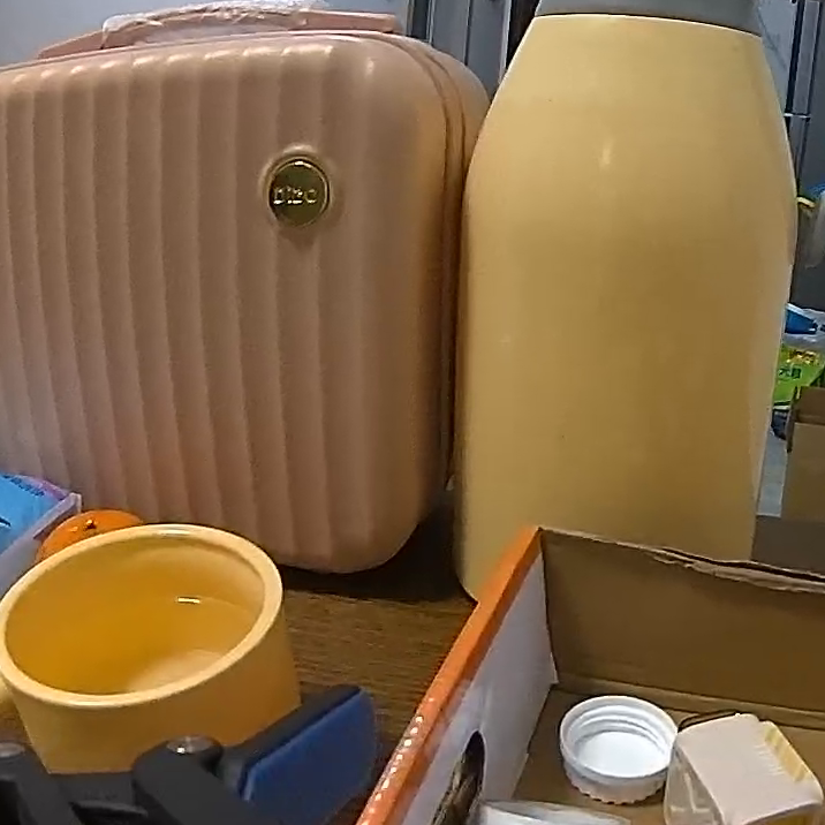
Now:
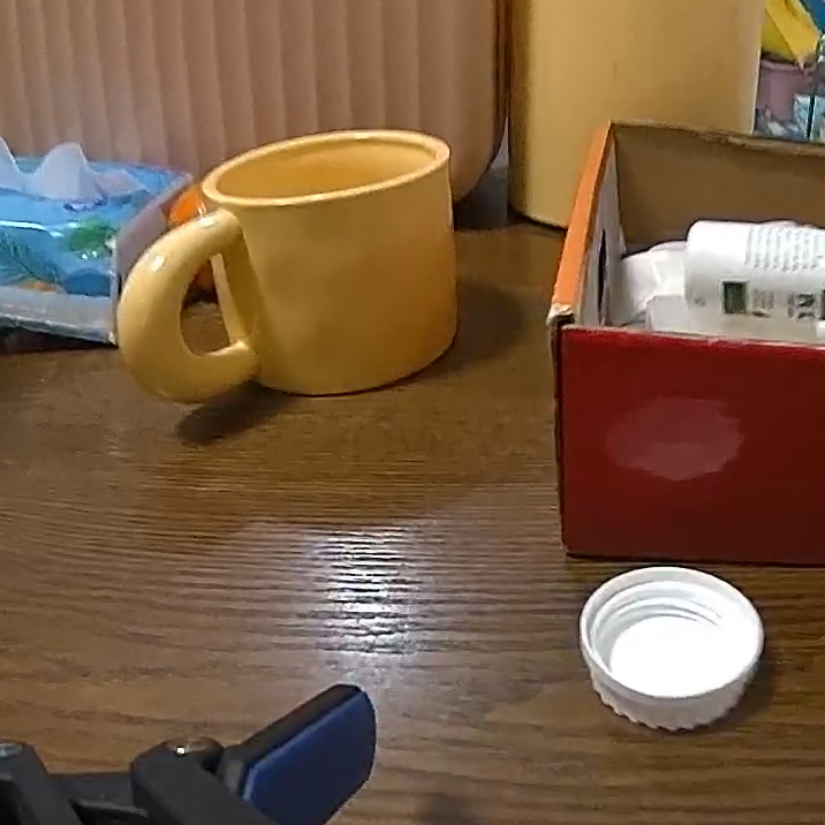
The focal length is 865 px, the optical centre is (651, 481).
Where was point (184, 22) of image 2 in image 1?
[73, 306]
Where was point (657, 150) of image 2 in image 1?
[598, 567]
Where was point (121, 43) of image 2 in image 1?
[13, 316]
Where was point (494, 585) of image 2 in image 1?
out of view
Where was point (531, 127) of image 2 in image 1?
[469, 486]
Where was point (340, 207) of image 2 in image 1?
[106, 714]
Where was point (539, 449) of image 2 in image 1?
out of view
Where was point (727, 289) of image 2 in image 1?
out of view
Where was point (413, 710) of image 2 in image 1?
out of view
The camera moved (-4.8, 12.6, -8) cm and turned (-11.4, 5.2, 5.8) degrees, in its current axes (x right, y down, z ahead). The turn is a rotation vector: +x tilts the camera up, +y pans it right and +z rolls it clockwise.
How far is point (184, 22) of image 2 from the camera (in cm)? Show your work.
Match in image 1: (73, 306)
Lens distortion: too large to triangulate
Estimated depth ≈ 34.2 cm
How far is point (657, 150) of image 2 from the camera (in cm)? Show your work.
Match in image 1: (598, 567)
Lens distortion: too large to triangulate
Estimated depth ≈ 37.9 cm
